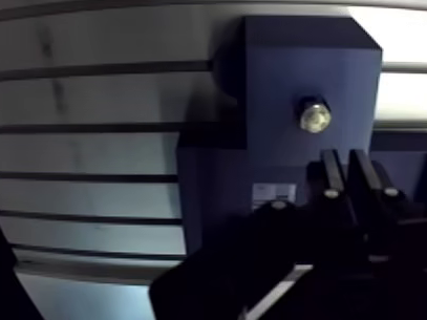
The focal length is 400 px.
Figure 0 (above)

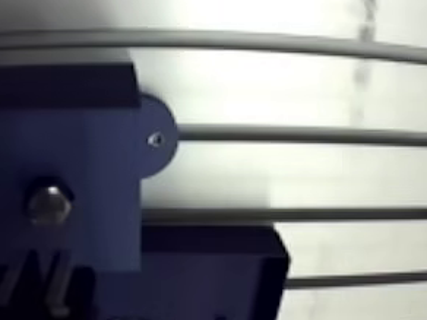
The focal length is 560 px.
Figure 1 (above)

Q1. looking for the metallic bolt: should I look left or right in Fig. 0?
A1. right

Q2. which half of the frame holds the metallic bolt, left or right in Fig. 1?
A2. left

